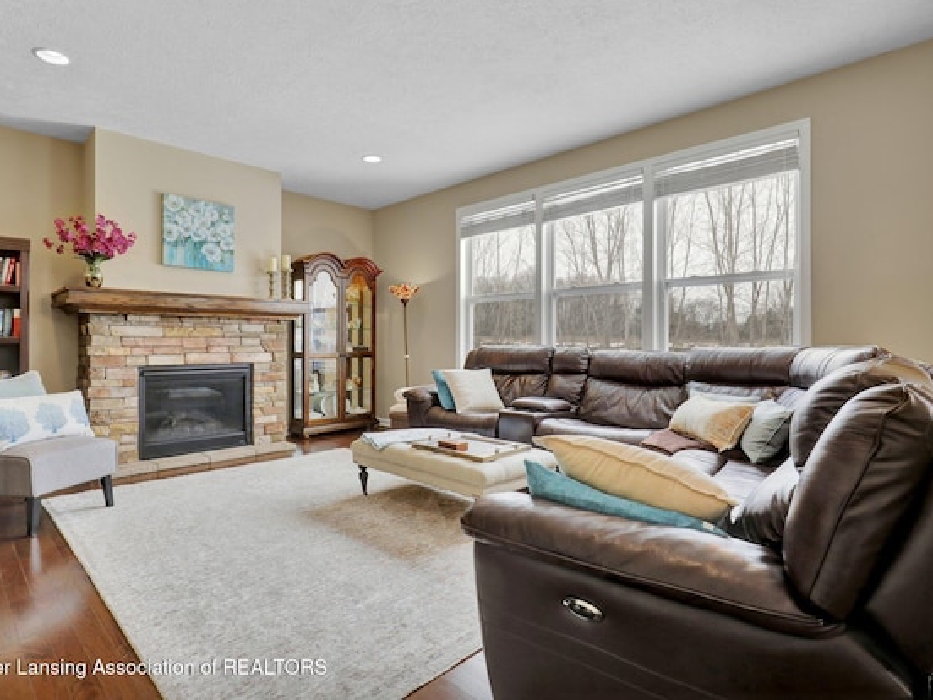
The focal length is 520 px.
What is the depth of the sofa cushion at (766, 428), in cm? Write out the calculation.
Opposite edges: (780, 404), (753, 464)
True span ≈ 33.2 cm
Span in pixels = √((780 − 753)² + (464 − 404)²) = 66 px
Depth = focal length × true span ÷ span in pixels = 520 × 33.2 ÷ 66 = 261.6 cm
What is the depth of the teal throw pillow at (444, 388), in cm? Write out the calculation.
Opposite edges: (434, 369), (451, 411)
True span ≈ 36.7 cm
Span in pixels = √((451 − 434)² + (411 − 369)²) = 45 px
Depth = focal length × true span ÷ span in pixels = 520 × 36.7 ÷ 45 = 424.1 cm
